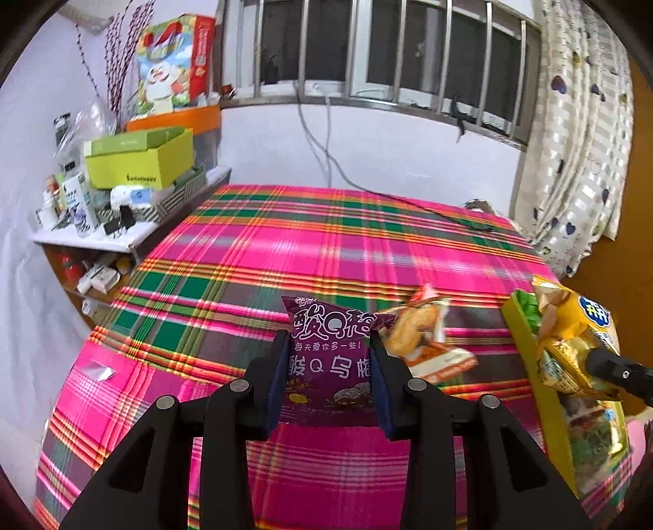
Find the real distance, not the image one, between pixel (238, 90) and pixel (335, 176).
~45.0 cm.
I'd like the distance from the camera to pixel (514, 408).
~17.5 cm.
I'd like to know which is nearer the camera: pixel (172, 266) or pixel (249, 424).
Pixel (249, 424).
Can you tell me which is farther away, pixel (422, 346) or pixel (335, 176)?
Pixel (335, 176).
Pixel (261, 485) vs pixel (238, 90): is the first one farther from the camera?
No.
